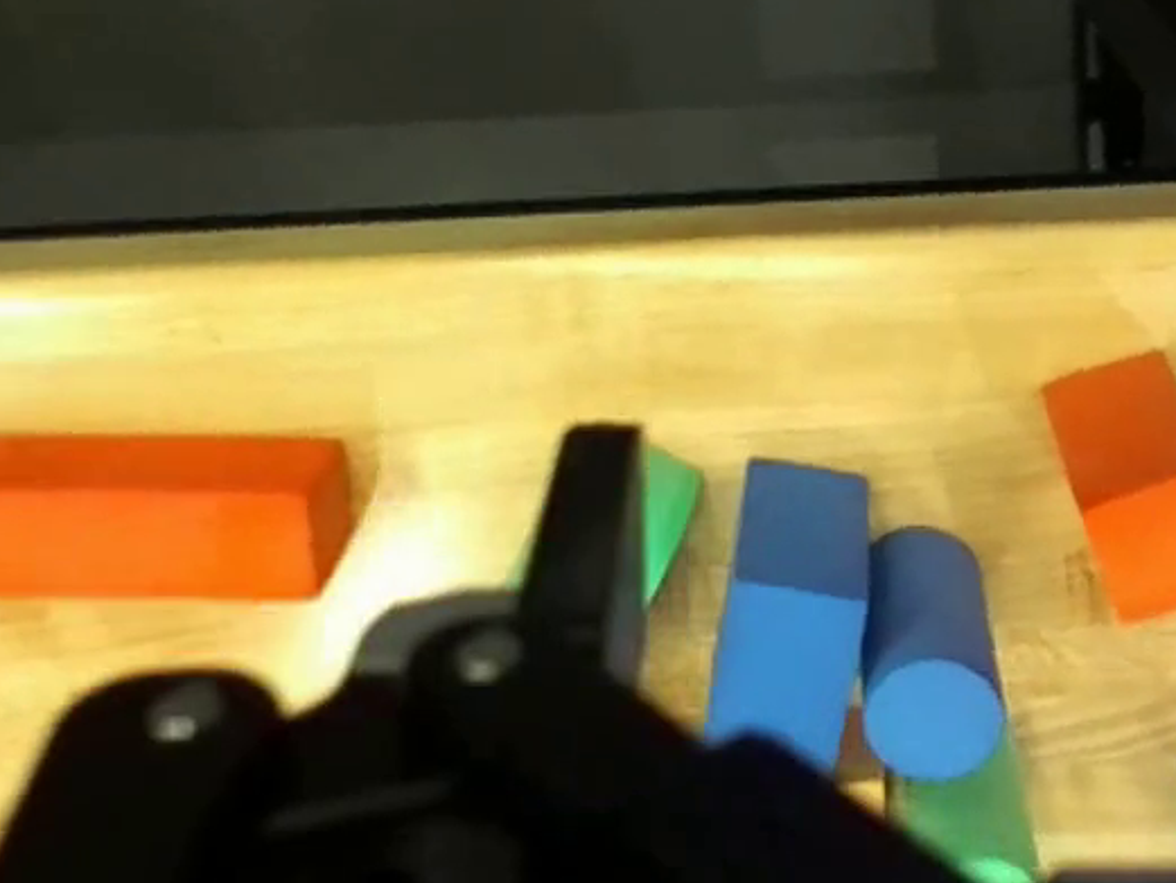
- Which horizontal direction in the image must a gripper holding the red block located at (x=1152, y=488) go to deliver it to the short blue cylinder located at (x=926, y=647), right or left?
- Left.
- Sorting detections by x ascending, would the short blue cylinder located at (x=926, y=647) come after or before an object sitting exactly at the image centre?
- After.
- Sorting by position in the frame with the highest in the image listed first, which of the short blue cylinder located at (x=926, y=647) or the red block located at (x=1152, y=488) comes first?
- The red block.
